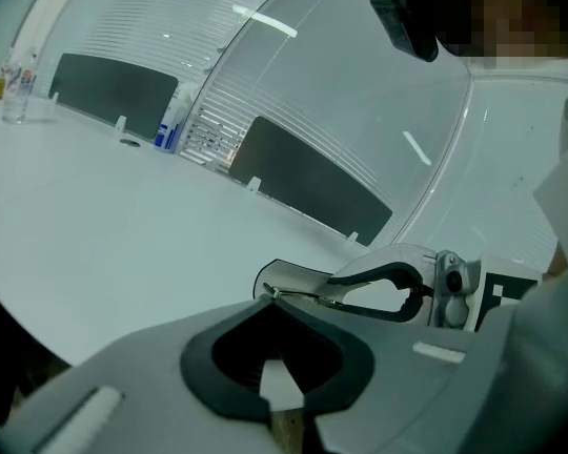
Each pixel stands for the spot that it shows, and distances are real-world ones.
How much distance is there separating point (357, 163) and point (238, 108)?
52.1cm

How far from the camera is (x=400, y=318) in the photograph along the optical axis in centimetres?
12.3

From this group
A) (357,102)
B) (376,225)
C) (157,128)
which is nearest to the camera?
(157,128)

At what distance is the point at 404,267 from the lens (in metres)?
0.136

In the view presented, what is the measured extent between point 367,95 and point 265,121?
45.0 cm

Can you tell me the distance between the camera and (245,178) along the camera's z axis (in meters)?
0.547

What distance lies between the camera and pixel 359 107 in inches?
20.61

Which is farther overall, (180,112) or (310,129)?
(310,129)

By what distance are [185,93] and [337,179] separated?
0.643 m

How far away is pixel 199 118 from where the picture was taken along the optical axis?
1.391ft

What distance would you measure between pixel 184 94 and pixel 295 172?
48.0 cm

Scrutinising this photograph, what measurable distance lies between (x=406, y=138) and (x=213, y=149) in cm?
88.3

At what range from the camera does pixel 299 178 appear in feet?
1.946

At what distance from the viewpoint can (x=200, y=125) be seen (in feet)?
1.429

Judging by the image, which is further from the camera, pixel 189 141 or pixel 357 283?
pixel 189 141

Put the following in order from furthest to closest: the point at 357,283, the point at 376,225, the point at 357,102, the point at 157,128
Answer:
the point at 376,225, the point at 357,102, the point at 157,128, the point at 357,283

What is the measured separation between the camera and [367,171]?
26.06 inches

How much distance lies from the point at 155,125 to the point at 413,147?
1.143 meters

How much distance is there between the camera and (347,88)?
0.479 metres

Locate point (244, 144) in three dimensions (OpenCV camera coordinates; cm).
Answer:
(-13.3, -28.4, 49.7)

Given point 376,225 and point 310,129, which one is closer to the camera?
point 310,129

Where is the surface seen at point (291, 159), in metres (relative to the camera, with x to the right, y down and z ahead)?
(0.031, -0.250, 0.556)

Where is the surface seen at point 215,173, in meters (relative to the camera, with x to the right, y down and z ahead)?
(-0.240, -0.186, 0.509)
